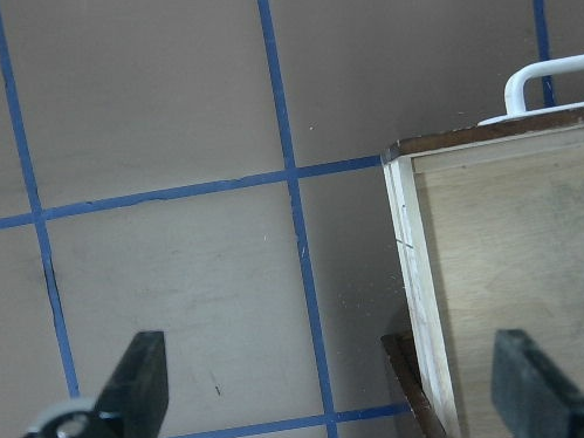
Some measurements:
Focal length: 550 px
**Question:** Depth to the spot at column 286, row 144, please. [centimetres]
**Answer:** Roughly 49.7cm.

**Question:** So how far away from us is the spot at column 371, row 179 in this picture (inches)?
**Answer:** 19.7in from the camera.

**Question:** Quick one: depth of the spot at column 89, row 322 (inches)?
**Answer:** The depth is 20.4in.

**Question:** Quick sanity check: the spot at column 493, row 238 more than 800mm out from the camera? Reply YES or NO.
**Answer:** NO.

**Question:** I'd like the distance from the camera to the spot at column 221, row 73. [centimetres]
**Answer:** Its depth is about 49.0cm.

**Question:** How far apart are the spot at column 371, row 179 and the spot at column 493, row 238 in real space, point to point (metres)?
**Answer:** I'd say 0.143m.

